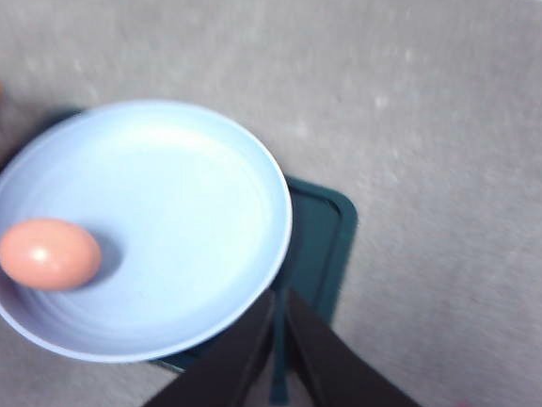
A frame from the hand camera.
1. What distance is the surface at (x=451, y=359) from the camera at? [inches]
~10.9 inches
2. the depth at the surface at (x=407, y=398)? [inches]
~2.8 inches
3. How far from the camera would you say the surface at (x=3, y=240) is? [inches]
~9.9 inches
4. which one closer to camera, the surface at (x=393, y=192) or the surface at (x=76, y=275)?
the surface at (x=76, y=275)
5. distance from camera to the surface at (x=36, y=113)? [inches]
~14.5 inches
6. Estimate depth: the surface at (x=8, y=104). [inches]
~14.7 inches
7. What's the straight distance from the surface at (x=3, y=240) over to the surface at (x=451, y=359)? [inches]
~11.2 inches
